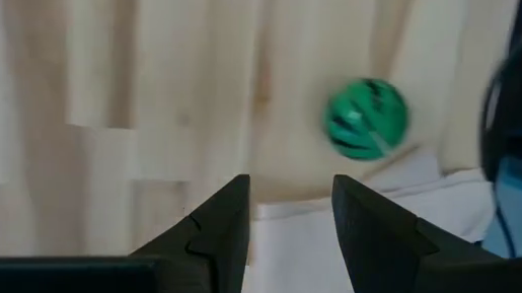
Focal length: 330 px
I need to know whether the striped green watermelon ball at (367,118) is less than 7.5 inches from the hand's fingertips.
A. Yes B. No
A
